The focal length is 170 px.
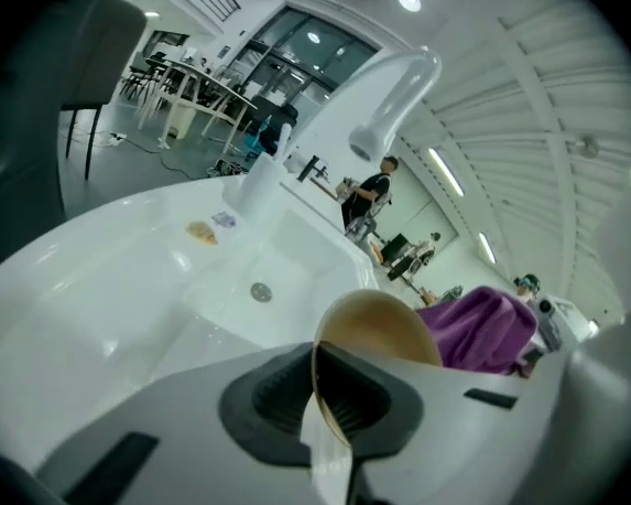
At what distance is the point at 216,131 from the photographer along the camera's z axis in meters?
2.37

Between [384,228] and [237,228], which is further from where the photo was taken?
[384,228]

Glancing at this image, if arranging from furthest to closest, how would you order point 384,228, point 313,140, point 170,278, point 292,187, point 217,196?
point 384,228, point 313,140, point 292,187, point 217,196, point 170,278

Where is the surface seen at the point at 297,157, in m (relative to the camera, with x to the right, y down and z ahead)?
(-0.447, -2.469, 3.976)

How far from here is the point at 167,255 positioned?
0.502ft

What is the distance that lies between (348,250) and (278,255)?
0.23 meters

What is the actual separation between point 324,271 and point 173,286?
446mm

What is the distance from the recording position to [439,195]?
407.2 centimetres

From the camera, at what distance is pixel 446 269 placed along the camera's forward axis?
189.25 inches

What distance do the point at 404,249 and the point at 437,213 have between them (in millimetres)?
1810

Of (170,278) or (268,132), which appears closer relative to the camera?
(170,278)

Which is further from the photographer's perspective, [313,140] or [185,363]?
[313,140]

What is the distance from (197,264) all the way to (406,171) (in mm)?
5143

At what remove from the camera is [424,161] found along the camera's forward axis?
12.088 feet

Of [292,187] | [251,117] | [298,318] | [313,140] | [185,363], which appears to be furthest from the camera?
[313,140]

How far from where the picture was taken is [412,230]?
15.234 feet

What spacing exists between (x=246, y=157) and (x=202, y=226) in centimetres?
279.0

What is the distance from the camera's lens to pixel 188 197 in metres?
0.19

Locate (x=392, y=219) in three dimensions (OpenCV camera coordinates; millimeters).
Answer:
(2265, -971, 4620)

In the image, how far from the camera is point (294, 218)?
1.603ft

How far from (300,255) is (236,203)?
11.43 inches

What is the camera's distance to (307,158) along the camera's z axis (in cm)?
399.0

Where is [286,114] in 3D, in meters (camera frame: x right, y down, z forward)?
(-0.452, -2.241, 2.239)
